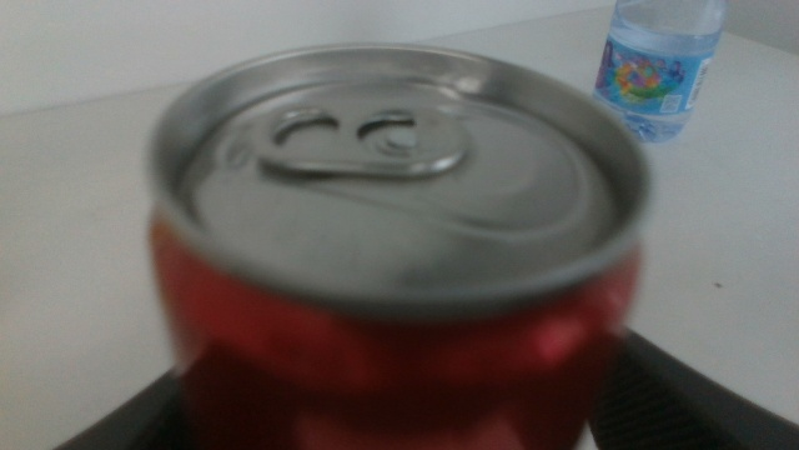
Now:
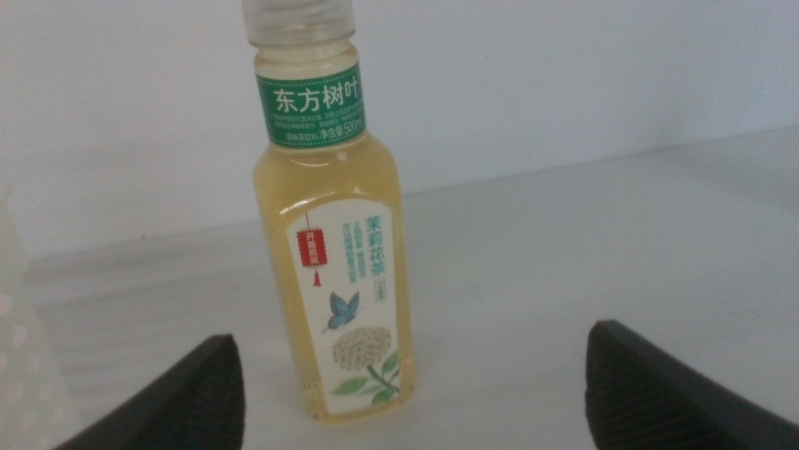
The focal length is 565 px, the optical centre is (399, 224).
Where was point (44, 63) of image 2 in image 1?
out of view
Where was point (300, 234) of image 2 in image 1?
out of view
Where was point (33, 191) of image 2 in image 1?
out of view
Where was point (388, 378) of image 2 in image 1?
out of view
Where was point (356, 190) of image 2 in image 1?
out of view
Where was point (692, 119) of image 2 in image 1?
[383, 19]
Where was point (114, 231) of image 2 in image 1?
out of view
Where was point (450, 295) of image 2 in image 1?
[61, 219]
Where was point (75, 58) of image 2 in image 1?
out of view
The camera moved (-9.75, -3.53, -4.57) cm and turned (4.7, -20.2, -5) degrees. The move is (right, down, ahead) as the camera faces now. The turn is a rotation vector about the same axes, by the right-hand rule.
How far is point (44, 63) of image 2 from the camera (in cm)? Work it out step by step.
Match in image 1: out of view, so can't triangulate
Depth by eye ≈ 39.1 cm
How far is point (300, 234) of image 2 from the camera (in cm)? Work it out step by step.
Match in image 1: out of view, so can't triangulate
Depth by eye ≈ 23.0 cm
